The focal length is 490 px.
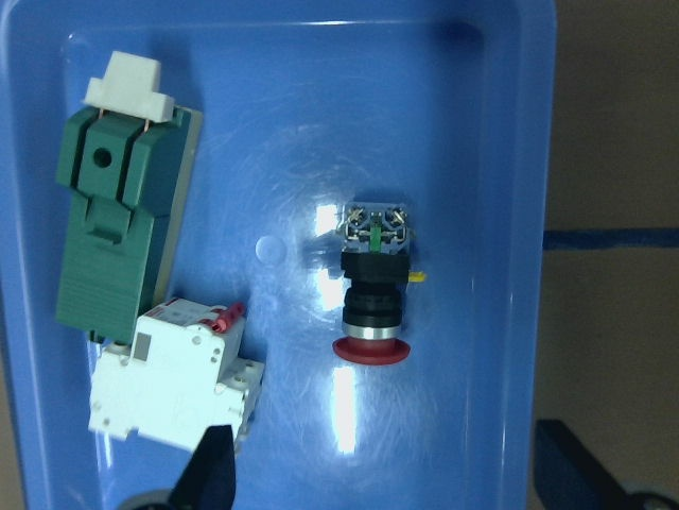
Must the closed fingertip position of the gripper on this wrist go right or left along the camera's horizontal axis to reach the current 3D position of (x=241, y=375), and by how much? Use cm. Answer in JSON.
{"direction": "left", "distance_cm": 6.2}

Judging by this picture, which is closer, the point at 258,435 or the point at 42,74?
the point at 42,74

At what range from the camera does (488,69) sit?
22.4 cm

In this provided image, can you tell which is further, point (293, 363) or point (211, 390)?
point (293, 363)

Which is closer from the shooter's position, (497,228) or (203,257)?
(497,228)

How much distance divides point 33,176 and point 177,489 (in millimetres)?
182

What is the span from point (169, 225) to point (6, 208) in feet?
0.237

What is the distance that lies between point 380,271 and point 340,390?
80mm

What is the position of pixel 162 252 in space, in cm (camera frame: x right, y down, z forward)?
(-8.7, -0.1, 23.5)

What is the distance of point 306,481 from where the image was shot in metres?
0.272

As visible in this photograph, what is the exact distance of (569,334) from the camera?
248 mm

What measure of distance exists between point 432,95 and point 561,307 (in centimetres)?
12.3

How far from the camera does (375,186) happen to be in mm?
241

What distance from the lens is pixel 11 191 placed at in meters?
0.223

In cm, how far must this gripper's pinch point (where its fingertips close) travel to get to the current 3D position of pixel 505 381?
9.5

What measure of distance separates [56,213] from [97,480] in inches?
6.01

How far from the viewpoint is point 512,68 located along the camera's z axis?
20.7 cm

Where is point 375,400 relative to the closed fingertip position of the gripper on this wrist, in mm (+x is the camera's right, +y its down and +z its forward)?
(4, 19, 100)

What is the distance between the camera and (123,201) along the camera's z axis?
0.205 metres

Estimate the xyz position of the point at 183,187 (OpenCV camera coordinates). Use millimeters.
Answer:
(-79, -32, 239)

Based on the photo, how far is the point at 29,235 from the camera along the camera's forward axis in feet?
0.751

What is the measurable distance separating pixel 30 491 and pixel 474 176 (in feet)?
0.892

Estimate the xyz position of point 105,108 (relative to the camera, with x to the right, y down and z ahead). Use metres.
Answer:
(-0.102, -0.062, 0.210)

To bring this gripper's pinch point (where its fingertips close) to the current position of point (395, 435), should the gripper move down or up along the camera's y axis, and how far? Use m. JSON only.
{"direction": "down", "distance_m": 0.038}

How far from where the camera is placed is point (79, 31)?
232mm
